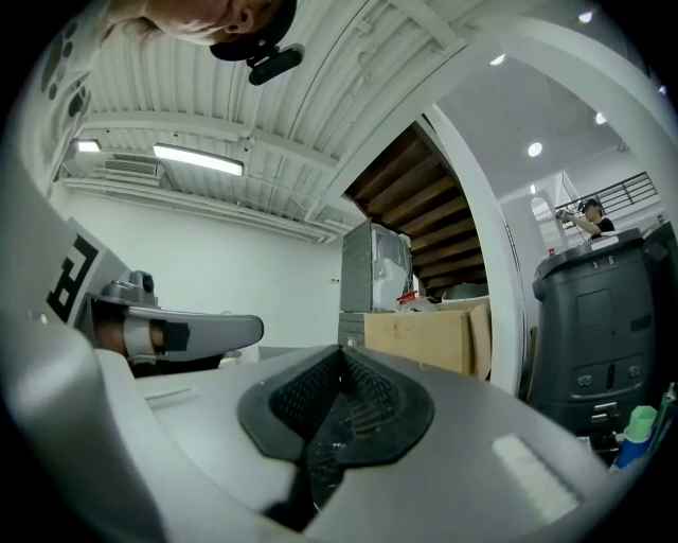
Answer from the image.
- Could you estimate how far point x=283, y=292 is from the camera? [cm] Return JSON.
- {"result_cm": 262.1}
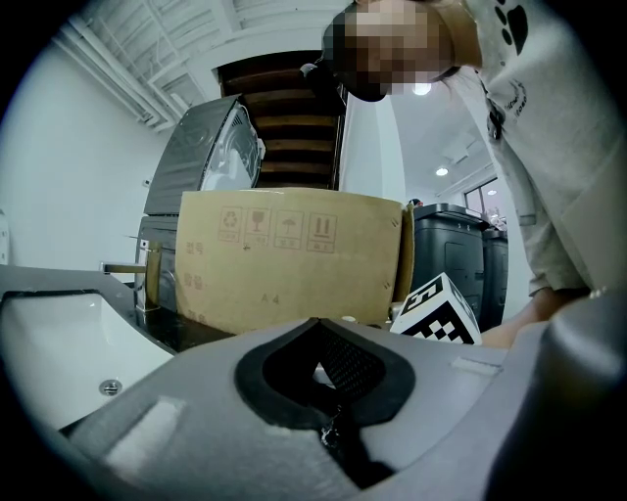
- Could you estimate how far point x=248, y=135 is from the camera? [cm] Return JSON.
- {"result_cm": 83.4}
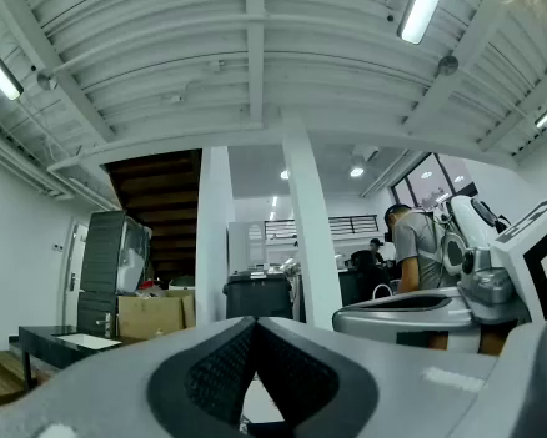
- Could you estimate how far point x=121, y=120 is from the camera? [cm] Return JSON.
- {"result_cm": 149.2}
